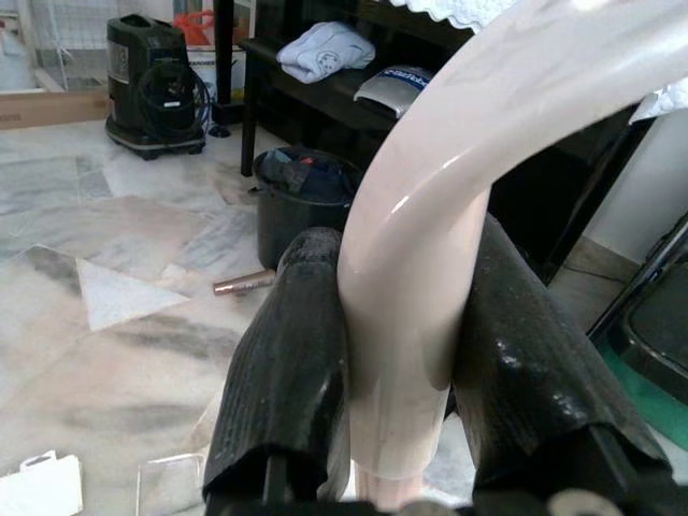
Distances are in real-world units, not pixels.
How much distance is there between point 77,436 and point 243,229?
2.171 ft

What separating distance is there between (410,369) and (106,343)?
37.55 inches

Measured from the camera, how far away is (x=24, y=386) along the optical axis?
0.782m

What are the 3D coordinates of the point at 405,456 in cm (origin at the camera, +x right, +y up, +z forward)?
(1.3, -4.5, 9.3)

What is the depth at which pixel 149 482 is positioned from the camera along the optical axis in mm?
687

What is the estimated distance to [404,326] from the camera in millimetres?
65

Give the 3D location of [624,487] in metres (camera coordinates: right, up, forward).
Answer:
(0.057, -0.049, 0.089)

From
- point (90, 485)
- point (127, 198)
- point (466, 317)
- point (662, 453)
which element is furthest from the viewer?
point (127, 198)

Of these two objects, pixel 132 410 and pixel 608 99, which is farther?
pixel 132 410

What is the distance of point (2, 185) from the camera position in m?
1.204

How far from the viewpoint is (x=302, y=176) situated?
1.004m

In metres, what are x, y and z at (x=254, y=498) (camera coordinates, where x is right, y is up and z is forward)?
(-0.019, -0.052, 0.090)

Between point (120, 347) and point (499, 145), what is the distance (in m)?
0.943

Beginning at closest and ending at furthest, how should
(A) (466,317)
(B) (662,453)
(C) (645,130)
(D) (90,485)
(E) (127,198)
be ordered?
(A) (466,317) < (B) (662,453) < (D) (90,485) < (C) (645,130) < (E) (127,198)

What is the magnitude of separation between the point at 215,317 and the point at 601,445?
95.4 cm

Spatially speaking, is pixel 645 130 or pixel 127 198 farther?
pixel 127 198

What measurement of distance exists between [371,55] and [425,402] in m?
1.217

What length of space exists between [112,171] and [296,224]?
75.2 cm

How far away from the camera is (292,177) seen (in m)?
0.997

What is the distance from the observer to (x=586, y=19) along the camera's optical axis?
85mm

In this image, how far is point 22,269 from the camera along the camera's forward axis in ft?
3.207

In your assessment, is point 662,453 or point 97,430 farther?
point 97,430

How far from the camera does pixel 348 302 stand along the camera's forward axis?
6.7cm
